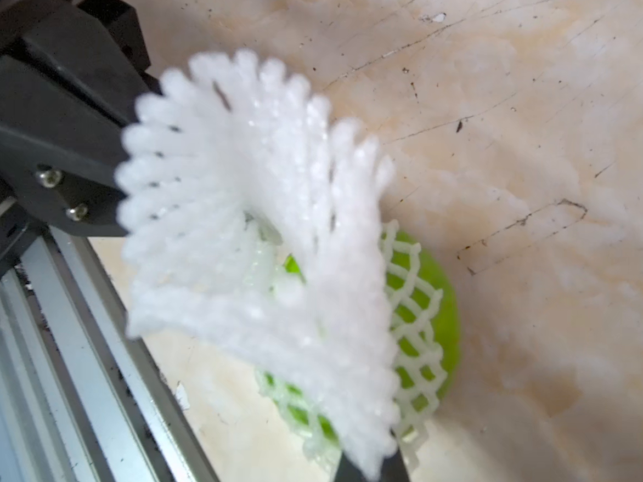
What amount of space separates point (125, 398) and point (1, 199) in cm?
13.4

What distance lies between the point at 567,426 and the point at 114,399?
0.757 feet

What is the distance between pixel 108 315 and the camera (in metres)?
0.243

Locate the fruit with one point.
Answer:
[443,310]

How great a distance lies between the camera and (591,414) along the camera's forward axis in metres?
0.131

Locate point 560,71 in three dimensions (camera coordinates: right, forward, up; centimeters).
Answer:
(11.9, 17.3, 7.9)

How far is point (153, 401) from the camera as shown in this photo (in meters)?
0.212

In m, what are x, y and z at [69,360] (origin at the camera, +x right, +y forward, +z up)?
(-0.154, 0.245, -0.069)

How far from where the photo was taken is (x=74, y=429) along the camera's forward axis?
9.02 inches

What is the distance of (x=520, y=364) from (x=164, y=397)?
0.187 m

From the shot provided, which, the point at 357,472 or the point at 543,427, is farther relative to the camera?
the point at 543,427

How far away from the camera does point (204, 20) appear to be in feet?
0.956

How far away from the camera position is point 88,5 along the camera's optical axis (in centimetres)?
14.4

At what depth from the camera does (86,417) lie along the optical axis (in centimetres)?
23.2

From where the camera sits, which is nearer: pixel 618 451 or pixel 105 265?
pixel 618 451

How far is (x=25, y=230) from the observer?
0.286m

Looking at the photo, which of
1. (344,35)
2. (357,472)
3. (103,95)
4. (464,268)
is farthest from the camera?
(344,35)

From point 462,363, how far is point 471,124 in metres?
0.111
